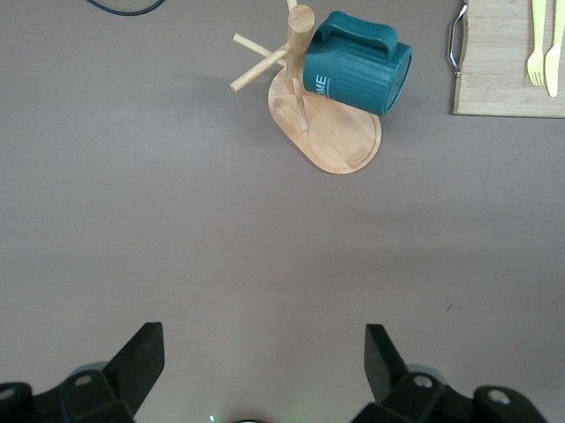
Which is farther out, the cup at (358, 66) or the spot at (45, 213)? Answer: The spot at (45, 213)
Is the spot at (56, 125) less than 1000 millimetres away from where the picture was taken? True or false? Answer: True
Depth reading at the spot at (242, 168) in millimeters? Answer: 614 millimetres
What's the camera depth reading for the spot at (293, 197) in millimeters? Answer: 622 millimetres
